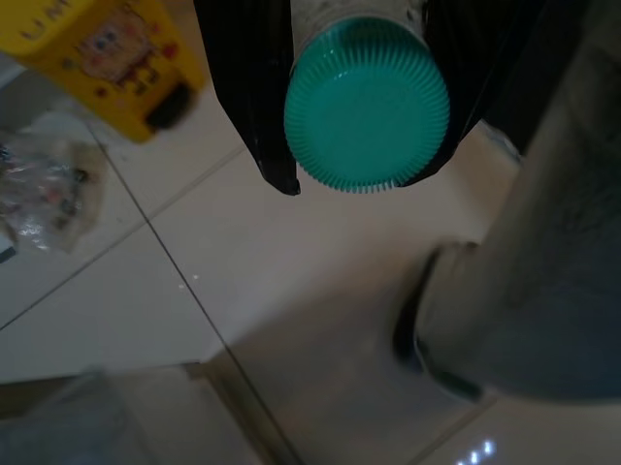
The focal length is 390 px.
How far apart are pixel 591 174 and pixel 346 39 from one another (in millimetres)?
82

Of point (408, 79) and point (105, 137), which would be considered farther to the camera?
point (105, 137)

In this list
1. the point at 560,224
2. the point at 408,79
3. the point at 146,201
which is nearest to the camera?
the point at 408,79

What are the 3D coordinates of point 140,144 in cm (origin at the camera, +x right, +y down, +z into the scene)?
(-30.3, -16.5, 66.8)

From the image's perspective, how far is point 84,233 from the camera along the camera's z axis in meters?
0.64

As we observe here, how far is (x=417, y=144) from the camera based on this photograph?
2.80 inches

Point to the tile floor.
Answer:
(125, 292)

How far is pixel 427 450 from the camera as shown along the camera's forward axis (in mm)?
550

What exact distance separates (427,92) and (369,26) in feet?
0.05

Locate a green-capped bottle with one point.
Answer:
[368, 102]

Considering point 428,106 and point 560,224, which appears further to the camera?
point 560,224

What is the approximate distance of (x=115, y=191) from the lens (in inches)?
25.72

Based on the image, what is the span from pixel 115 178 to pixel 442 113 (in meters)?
0.70

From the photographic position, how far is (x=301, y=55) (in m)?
0.07

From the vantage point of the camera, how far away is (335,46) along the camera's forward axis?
6.3 centimetres

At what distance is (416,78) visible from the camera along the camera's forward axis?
0.207 ft

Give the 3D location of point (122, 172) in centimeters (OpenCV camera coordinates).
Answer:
(-32.9, -11.5, 66.0)

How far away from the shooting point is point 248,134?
7.9 centimetres

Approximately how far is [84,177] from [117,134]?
0.10m
